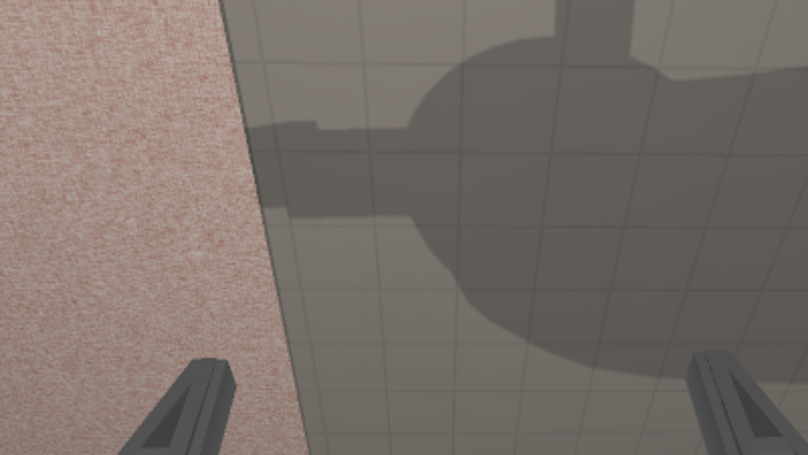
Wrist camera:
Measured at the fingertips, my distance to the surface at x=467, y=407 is 18.9 centimeters.
